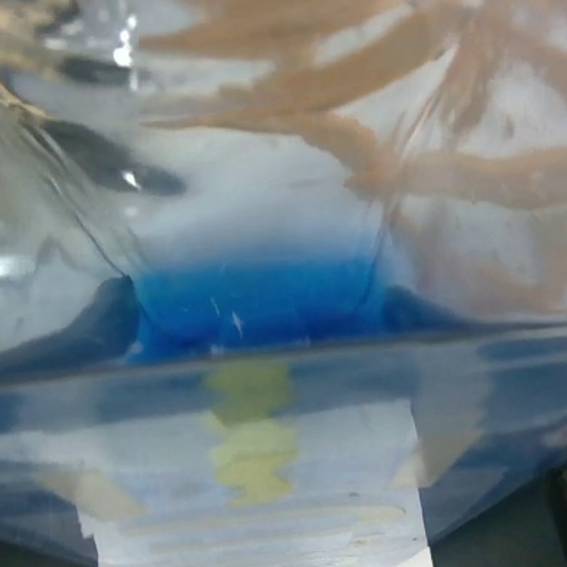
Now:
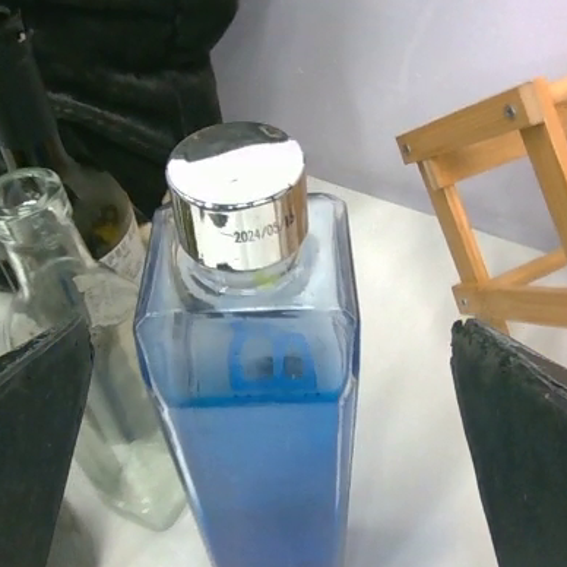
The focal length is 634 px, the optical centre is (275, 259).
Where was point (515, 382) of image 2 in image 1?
on the gripper
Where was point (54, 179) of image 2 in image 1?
out of view
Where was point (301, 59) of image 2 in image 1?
out of view
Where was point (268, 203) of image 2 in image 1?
out of view
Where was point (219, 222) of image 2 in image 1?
out of view
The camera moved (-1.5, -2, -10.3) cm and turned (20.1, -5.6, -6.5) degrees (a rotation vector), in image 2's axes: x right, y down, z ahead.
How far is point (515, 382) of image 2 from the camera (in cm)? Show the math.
Match in image 1: it moves with the camera, so can't triangulate
Estimated depth: about 11.0 cm
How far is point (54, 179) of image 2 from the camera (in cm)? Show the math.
Match in image 1: out of view, so can't triangulate
Estimated depth: about 23.7 cm
